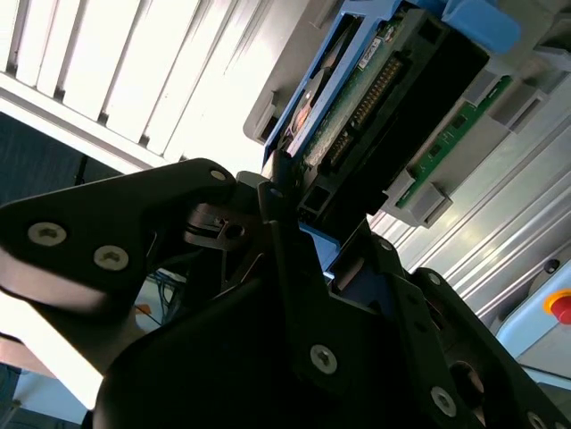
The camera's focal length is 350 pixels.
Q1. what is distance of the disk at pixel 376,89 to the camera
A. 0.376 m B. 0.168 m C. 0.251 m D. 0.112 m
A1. D

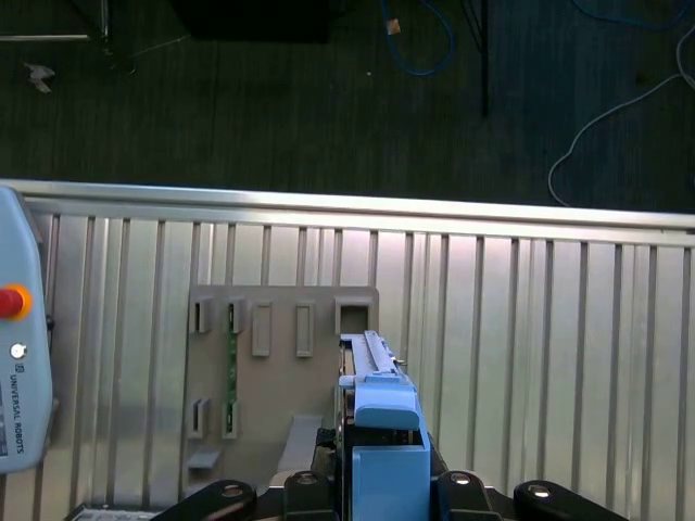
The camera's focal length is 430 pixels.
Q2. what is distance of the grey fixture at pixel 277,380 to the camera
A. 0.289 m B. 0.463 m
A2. B

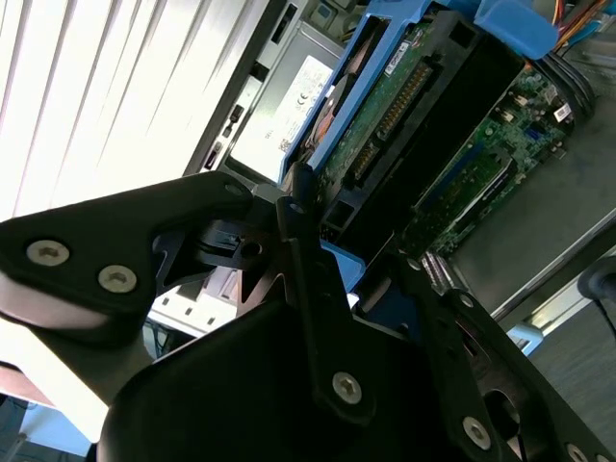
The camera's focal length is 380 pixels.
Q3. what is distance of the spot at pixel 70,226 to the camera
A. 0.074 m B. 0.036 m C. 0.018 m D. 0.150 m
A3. A

